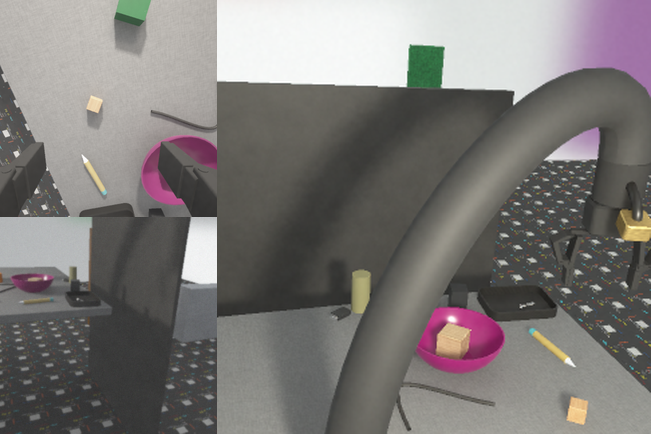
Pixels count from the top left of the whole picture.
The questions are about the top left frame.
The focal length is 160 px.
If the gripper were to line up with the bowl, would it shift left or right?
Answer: right
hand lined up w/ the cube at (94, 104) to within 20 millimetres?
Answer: Yes
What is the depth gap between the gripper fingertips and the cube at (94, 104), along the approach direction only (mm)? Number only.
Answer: 219
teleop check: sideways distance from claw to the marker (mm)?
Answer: 10 left
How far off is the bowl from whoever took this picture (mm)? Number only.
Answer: 378
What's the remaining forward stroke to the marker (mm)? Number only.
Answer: 234
